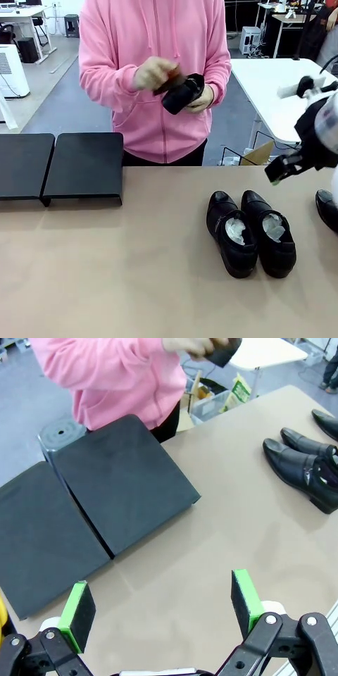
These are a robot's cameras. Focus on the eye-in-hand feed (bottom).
dist the stand at pixel 122,480 to the spot at 161,449? In mm, please. Format: JSON
Answer:
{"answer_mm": 113}
dist the spot at 22,437 to the spot at 220,383? In mm, please. Format: JSON
Answer:
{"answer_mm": 1976}
dist the spot at 327,472 to the spot at 318,367? In mm, please. Format: JSON
Answer:
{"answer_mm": 3583}
